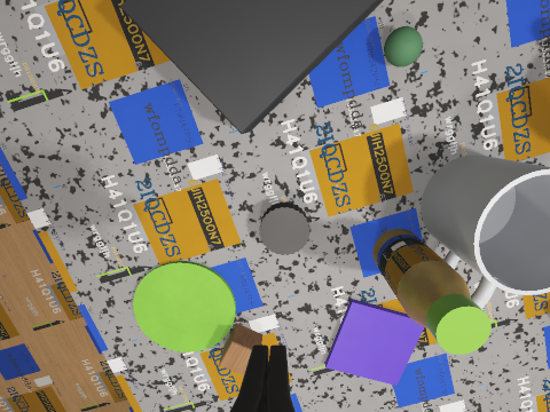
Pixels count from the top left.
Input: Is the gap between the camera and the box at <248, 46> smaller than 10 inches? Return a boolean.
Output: true
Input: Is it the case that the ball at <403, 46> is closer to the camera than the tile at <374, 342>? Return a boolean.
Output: true
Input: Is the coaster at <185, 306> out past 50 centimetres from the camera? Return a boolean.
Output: false
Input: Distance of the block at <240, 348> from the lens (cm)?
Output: 27 centimetres
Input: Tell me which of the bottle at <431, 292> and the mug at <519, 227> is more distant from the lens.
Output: the mug
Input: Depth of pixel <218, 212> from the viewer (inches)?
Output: 11 inches
